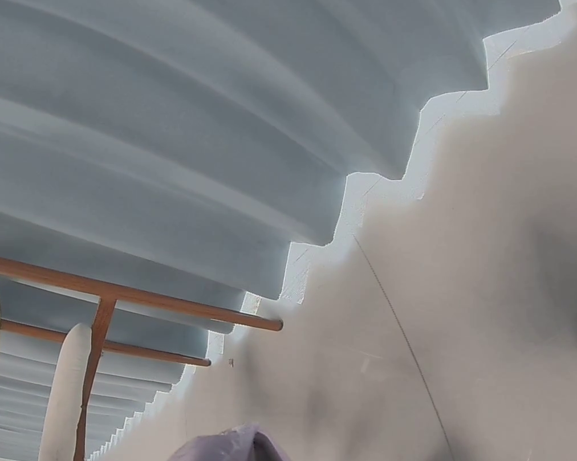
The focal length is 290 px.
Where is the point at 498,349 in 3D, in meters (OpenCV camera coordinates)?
(0.276, 0.137, 0.324)

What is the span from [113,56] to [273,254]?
1.561 ft

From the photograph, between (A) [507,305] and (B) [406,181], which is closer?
(A) [507,305]

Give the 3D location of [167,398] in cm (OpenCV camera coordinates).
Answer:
(-45.7, 64.0, 95.5)

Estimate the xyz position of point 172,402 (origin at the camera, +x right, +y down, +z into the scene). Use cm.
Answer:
(-42.0, 62.8, 91.3)

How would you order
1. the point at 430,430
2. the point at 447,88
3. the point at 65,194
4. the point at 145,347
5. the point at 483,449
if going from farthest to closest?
the point at 145,347 > the point at 447,88 > the point at 65,194 > the point at 430,430 > the point at 483,449

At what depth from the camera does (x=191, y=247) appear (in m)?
0.54

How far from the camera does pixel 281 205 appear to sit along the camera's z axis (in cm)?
51.2

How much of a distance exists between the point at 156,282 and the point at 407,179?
0.57 m

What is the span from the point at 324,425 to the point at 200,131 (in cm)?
53.4

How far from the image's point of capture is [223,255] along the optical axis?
1.897 feet

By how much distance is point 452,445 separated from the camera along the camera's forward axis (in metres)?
0.30

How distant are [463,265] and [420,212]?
0.413ft

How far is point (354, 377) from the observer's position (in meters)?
0.47

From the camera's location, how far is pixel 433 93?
503mm

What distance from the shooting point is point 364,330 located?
19.41 inches

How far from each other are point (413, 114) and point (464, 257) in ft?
0.87

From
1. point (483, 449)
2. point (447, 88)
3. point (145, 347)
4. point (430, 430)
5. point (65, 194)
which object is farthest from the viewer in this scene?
point (145, 347)

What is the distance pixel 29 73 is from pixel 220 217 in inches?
15.82

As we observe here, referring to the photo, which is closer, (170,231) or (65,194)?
(65,194)

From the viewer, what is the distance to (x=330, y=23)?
1.319ft

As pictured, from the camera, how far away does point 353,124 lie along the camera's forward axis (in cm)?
43.2

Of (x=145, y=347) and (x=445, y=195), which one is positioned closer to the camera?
(x=445, y=195)
